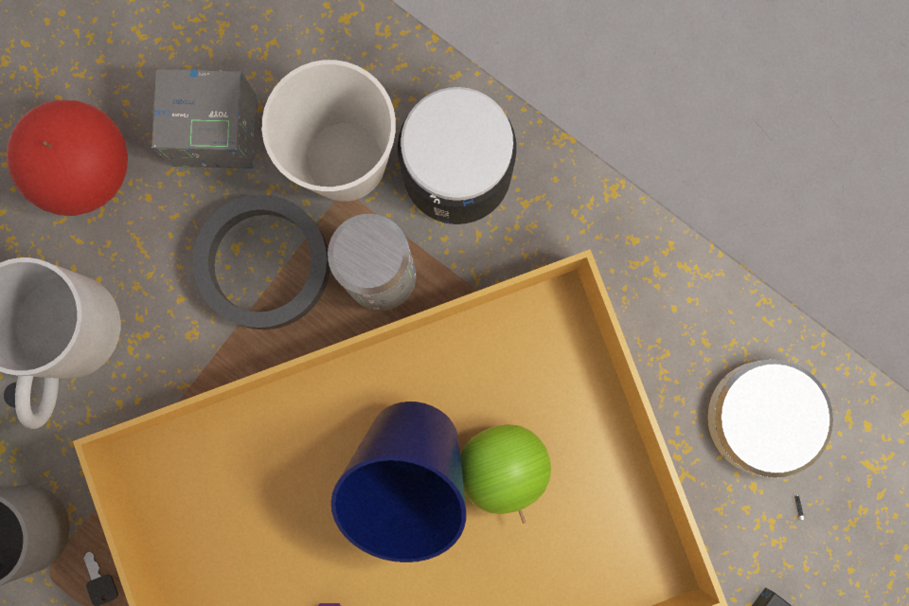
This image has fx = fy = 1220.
Camera-to-key seen at (98, 582) range (millimeters)? No need to be exact. Answer: The depth is 897 mm.
Which one is more in the foreground, point (350, 262) or the cup seen at (329, 129)? Answer: Looks like point (350, 262).
What's farther from the viewpoint: point (573, 461) or point (897, 63)? Answer: I think point (897, 63).
Report the point-to-point distance between the mug seen at (50, 329) and point (308, 426). (Unit: millimeters) No need to be exact. Answer: Approximately 207 mm.
Using depth, how far is the key seen at (98, 582) from the cup seen at (329, 129) (millimeters)? No need to be exact. Answer: roughly 378 mm
Distance of point (350, 262) relative to point (897, 63) (millimeters)? No need to be exact. Answer: Somewhere around 1058 mm.
